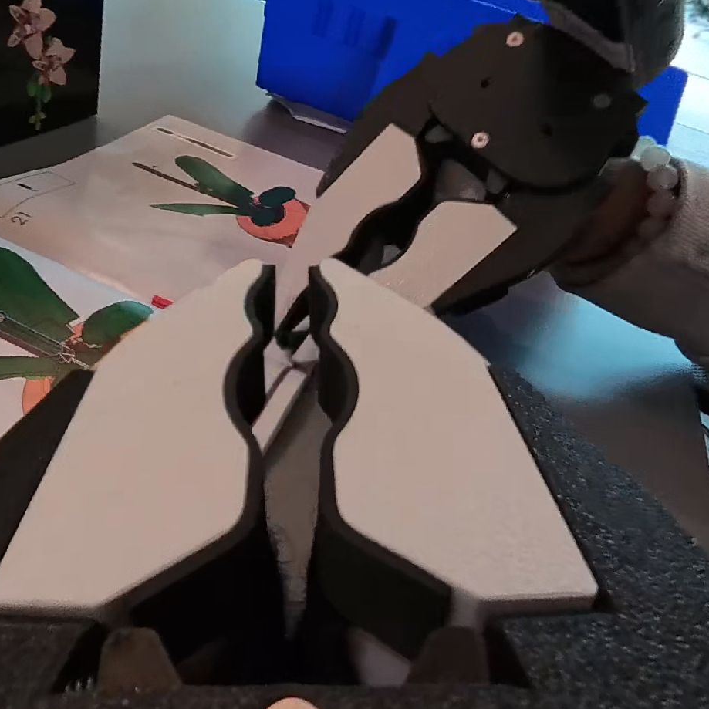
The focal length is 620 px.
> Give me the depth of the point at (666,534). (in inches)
About 3.0 in
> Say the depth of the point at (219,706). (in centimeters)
About 5.3 cm
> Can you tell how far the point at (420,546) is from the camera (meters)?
About 0.072 m
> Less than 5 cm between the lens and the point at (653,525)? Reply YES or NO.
NO
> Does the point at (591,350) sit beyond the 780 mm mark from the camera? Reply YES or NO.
NO
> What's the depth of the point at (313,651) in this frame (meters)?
About 0.171 m
